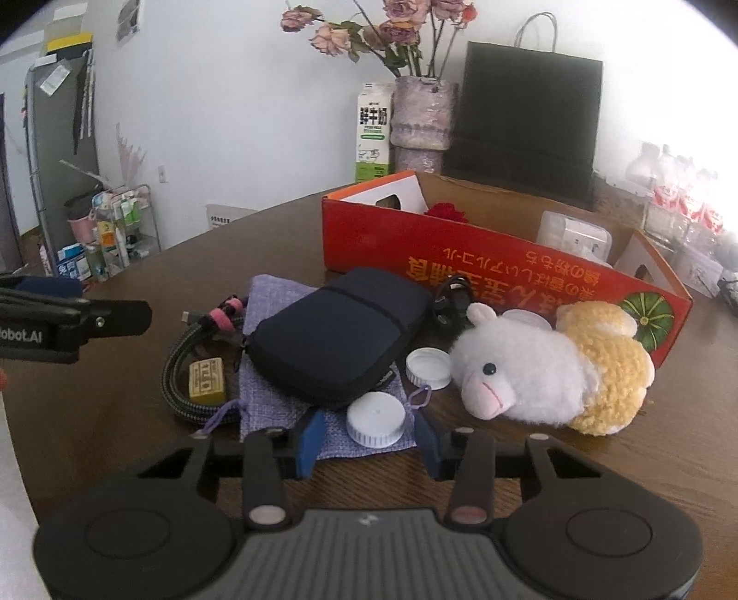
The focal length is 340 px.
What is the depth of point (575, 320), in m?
0.187
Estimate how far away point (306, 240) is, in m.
0.398
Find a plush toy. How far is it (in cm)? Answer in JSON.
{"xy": [585, 380], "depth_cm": 14.5}
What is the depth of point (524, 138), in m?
0.474
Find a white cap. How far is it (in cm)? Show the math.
Location: (375, 417)
Edge pixels: (346, 420), (405, 420)
Size in pixels = 405 - 346 = 59 px
True size ≈ 2.8 cm
Depth = focal length × true size / size in pixels = 340 × 2.8 / 59 = 16.1 cm
